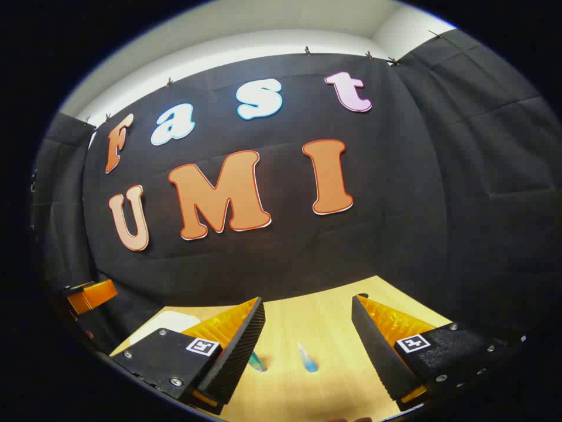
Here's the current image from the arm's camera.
Query: What distance is there between the spot at pixel (314, 187) and the spot at pixel (420, 159), in millimetres?
Result: 489
Query: Could you estimate how far the spot at pixel (272, 168) is from the camera, in millimetres?
Result: 657
Query: How far from the camera would you say the spot at pixel (361, 274) is, in millimetres?
Result: 729
Query: depth of the spot at pixel (314, 187)
I need it in millimetres.
Result: 673
Query: Can you tell how far the spot at pixel (231, 303) is from the camera, in millimetres?
Result: 720
Query: How far is the spot at pixel (191, 150) from where the picture was taken, in millimetres?
Result: 639
Query: What distance is there between the spot at pixel (272, 168) and the spot at pixel (361, 274), in millimetres?
Result: 624
